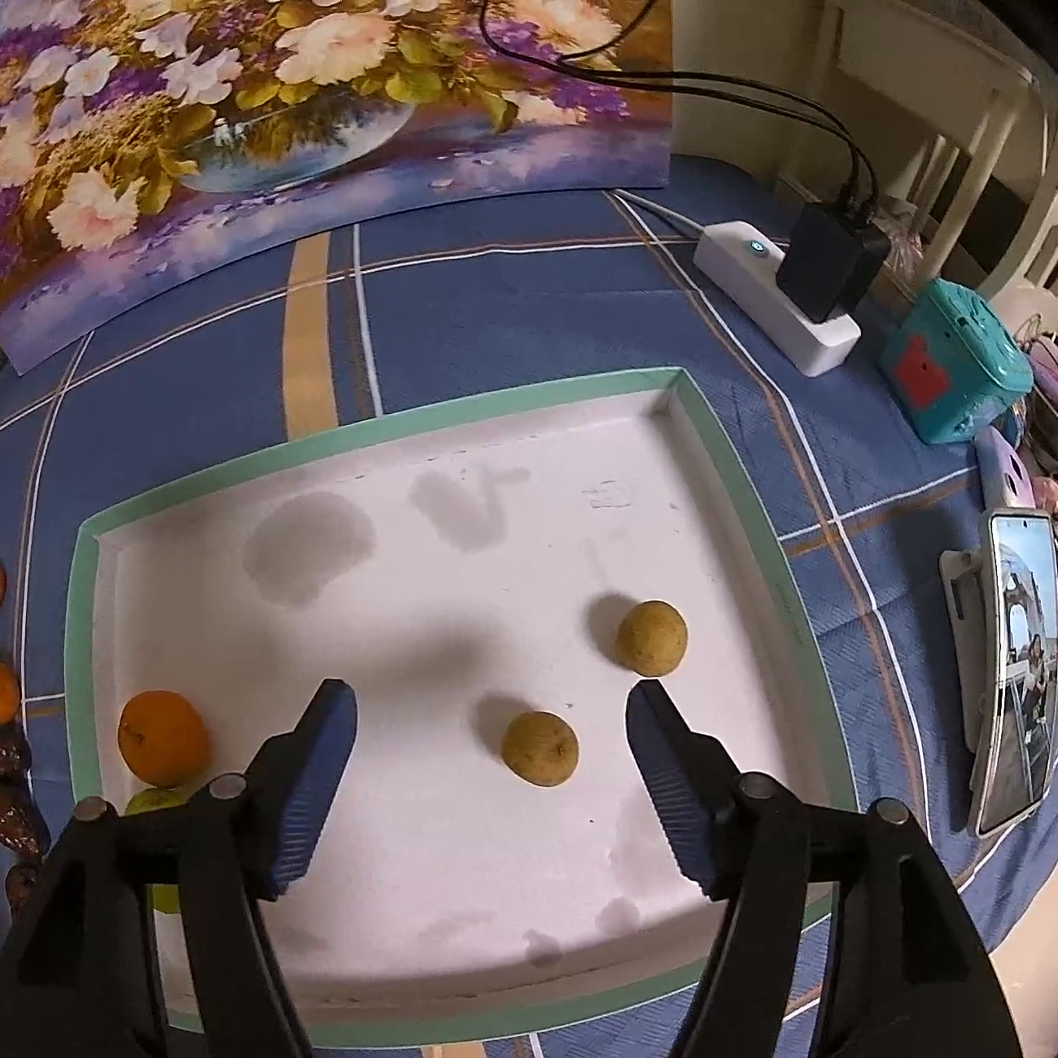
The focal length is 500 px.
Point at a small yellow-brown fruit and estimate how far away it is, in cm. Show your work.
Position in the image: (654, 633)
Edges: (636, 671), (669, 606)
Size in pixels = √((669 - 636)² + (671 - 606)²) = 73 px
True size ≈ 2.5 cm
Distance = focal length · true size / size in pixels = 500 · 2.5 / 73 = 17.1 cm
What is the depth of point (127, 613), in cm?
19.2
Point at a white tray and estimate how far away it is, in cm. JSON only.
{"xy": [456, 560], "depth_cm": 19.7}
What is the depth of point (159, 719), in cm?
14.8
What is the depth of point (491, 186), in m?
0.291
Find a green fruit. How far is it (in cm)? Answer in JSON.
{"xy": [166, 902], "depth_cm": 12.1}
